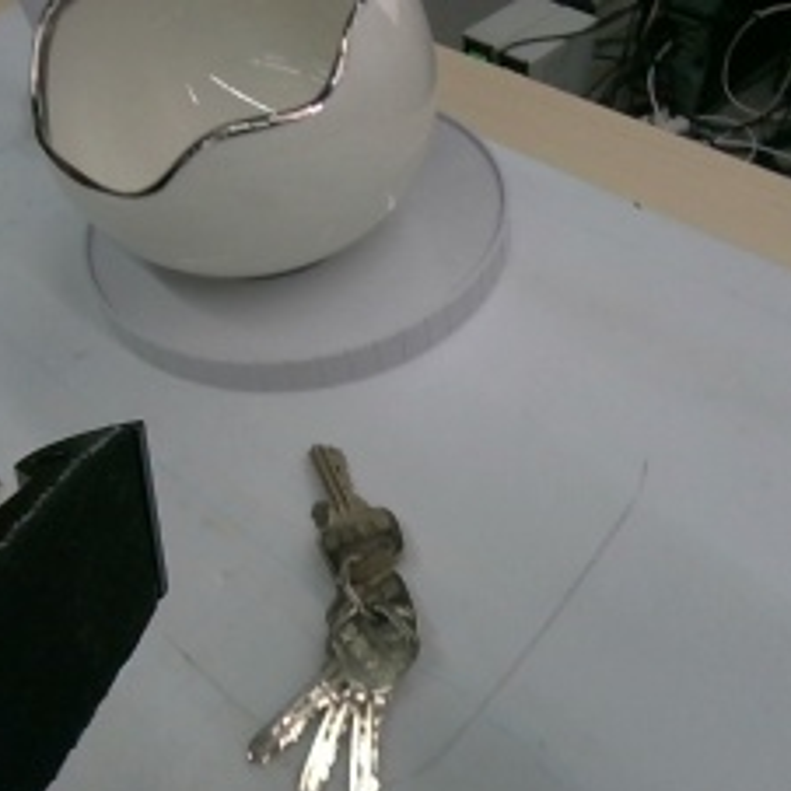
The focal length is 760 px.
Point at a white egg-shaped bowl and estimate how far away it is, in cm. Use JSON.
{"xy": [274, 180], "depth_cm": 21.7}
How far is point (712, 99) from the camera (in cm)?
146.8
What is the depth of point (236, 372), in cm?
25.9
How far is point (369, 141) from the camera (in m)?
0.227
